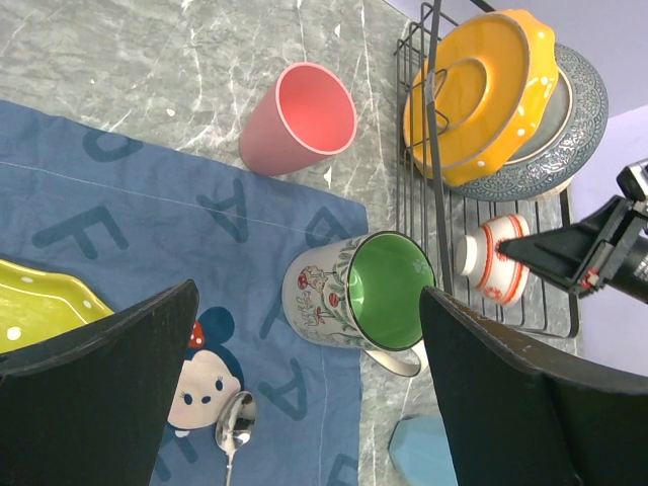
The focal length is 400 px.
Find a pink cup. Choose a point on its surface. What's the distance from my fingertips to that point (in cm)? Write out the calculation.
Where the fingertips would meet: at (306, 292), depth ≈ 14.9 cm
Pink cup: at (302, 124), depth ≈ 38.6 cm
Ahead = object depth − fingertip depth = 38.6 − 14.9 = 23.7 cm
Right of the fingertips ≈ -1.4 cm
Down from the fingertips ≈ -13.6 cm
Straight-line distance = √(ahead² + right² + down²) = √(23.7² + (-1.4)² + (-13.6)²) = 27.4 cm
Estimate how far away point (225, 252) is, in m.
0.364
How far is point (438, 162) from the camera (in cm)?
40.4
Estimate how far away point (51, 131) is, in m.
0.300
